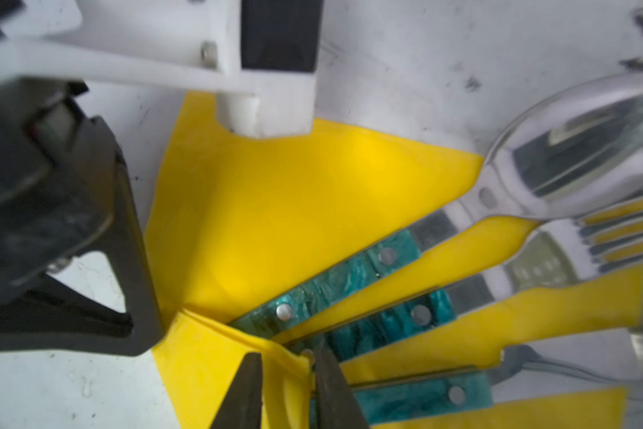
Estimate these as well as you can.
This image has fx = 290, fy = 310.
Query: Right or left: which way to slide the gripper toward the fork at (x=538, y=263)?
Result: right
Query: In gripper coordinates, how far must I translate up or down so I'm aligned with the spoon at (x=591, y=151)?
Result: 5.7 centimetres up
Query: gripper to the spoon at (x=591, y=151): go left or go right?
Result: right
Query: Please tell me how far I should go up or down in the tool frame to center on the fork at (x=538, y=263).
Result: 1.8 centimetres up
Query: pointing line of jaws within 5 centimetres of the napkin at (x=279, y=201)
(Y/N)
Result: Y
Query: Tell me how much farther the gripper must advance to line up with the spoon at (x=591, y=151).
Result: 3.2 centimetres
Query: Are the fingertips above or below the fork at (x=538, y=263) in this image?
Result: below
